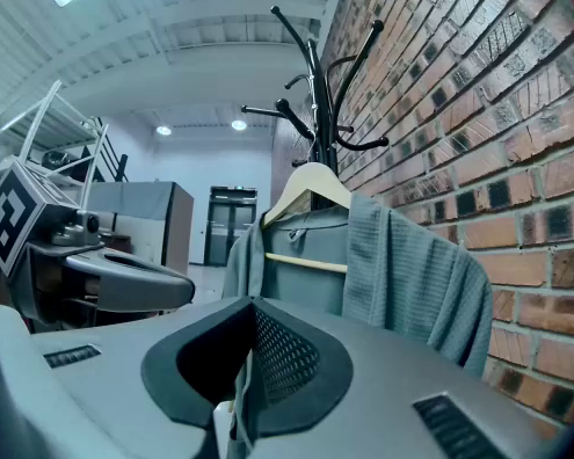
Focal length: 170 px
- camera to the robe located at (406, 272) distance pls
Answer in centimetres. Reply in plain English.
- The distance from the camera to the robe located at (406, 272) is 18.2 cm.
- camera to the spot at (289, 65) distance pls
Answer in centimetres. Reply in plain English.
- The distance from the camera to the spot at (289, 65) is 141.4 cm.
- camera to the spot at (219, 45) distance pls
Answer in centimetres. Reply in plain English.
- The distance from the camera to the spot at (219, 45) is 125.2 cm.
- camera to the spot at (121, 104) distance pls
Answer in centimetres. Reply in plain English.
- The distance from the camera to the spot at (121, 104) is 138.3 cm.
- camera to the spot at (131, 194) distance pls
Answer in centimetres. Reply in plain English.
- The distance from the camera to the spot at (131, 194) is 205.0 cm.
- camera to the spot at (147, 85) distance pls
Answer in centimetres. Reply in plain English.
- The distance from the camera to the spot at (147, 85) is 126.5 cm.
